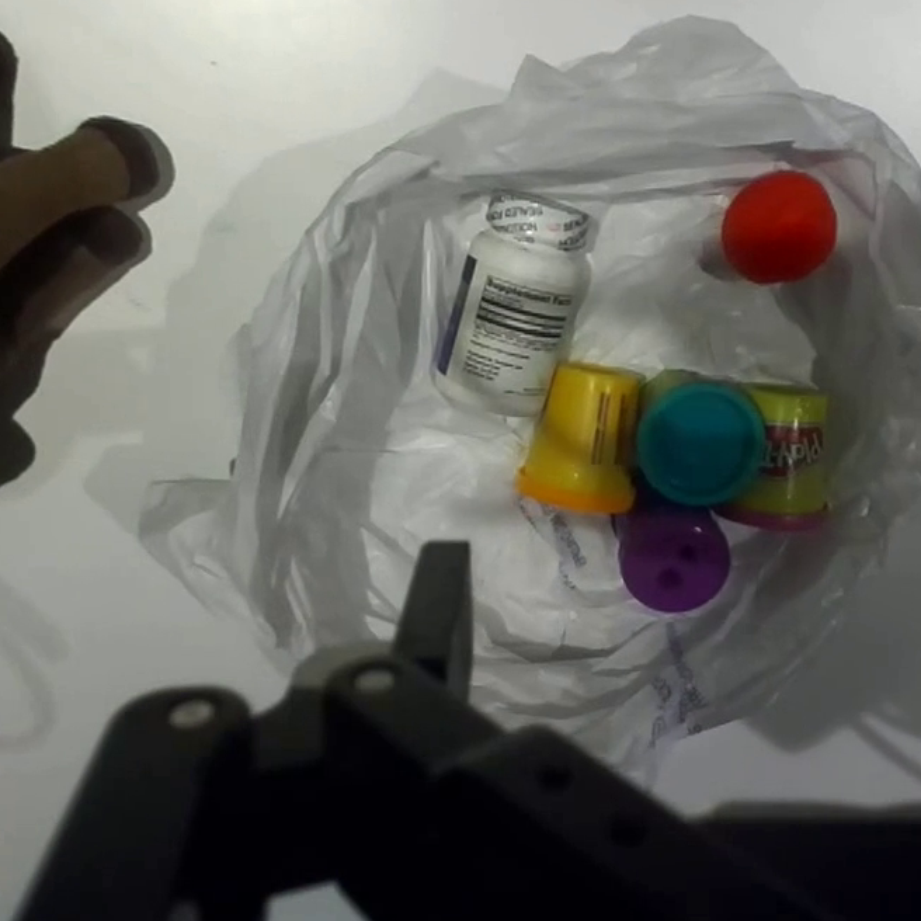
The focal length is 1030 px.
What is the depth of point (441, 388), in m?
0.409
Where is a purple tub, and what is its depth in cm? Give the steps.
Position in the image: (676, 562)
Edge pixels: (618, 559), (730, 559)
Apparent span = 730 - 618 = 112 px
True span ≈ 4.6 cm
Distance from the camera = focal length · true span / apparent span = 1030 · 4.6 / 112 = 42.3 cm
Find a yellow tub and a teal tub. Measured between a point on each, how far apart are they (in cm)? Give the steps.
Yellow tub: pixel (586, 440), depth ≈ 41.7 cm
Teal tub: pixel (701, 442), depth ≈ 41.1 cm
Gap across the image ≈ 4.6 cm
Depth gap = 41.7 - 41.1 = 0.6 cm
Total distance = √(gap across the image² + depth gap²) = √(4.6² + 0.6²) = 4.6 cm
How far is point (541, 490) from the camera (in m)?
0.420
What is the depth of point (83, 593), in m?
0.474
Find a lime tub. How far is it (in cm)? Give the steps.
Position in the image: (795, 458)
Edge pixels: (771, 528), (795, 388)
Apparent span = √((795 - 771)² + (528 - 388)²) = 142 px
True span ≈ 5.9 cm
Distance from the camera = focal length · true span / apparent span = 1030 · 5.9 / 142 = 42.8 cm
